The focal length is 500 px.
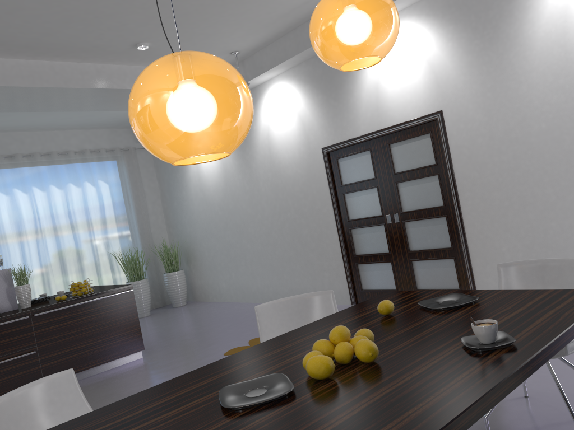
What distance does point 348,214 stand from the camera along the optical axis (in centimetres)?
628

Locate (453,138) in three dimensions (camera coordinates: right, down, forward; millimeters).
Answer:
(1684, -773, 5021)

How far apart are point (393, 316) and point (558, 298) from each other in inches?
26.2

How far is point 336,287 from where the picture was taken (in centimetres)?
657

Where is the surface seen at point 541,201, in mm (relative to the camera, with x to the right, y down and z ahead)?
(2292, -119, 4482)

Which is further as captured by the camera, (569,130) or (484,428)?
(569,130)

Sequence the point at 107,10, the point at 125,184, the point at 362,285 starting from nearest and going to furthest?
the point at 107,10 → the point at 362,285 → the point at 125,184

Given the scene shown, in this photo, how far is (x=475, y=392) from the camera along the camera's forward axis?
1278 millimetres

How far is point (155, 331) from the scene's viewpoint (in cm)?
715

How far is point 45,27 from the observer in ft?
15.6

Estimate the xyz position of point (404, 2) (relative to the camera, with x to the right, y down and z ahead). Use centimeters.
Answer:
(120, -216, 504)

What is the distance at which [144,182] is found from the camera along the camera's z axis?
31.7ft

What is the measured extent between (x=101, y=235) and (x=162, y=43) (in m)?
4.41

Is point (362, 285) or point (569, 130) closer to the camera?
point (569, 130)

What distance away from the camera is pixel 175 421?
1.47 metres

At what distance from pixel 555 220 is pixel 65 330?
192 inches

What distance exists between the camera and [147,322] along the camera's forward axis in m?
8.11

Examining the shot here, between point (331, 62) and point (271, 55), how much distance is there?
469 centimetres

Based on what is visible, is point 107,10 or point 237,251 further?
point 237,251

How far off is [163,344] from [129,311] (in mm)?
843

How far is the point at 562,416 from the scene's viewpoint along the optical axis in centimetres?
262

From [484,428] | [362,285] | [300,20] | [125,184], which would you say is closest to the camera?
[484,428]

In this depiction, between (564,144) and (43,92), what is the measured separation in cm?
540
